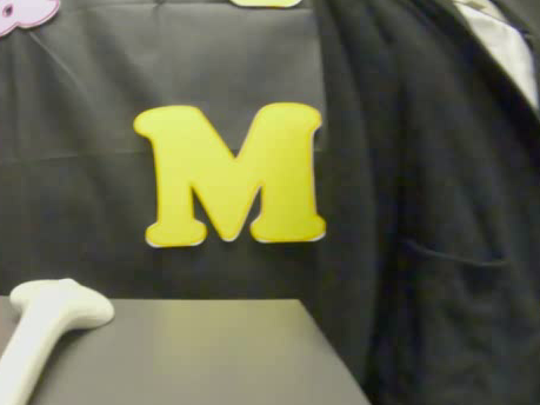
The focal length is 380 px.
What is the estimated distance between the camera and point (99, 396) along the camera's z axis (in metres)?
0.227

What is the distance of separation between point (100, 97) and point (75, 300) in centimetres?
49.2

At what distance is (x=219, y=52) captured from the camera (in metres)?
0.704

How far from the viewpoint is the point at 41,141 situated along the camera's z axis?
61.6 cm

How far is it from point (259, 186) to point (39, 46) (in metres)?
0.537

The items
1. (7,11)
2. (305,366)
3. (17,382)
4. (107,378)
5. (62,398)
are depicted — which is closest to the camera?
(17,382)

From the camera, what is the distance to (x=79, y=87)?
24.75 inches

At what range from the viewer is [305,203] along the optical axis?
75.7 cm

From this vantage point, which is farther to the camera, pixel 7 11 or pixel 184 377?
pixel 7 11

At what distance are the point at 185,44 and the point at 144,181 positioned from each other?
334 mm

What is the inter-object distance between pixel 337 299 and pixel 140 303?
232 millimetres

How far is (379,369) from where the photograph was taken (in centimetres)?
32.1

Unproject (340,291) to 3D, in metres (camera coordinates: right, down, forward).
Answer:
(0.075, 0.095, 0.370)

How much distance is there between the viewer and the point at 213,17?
69.9 cm

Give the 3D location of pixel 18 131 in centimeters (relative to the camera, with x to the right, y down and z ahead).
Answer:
(-45.4, -18.0, 59.9)

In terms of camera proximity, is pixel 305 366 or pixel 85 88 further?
pixel 85 88

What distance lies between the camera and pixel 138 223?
678 millimetres
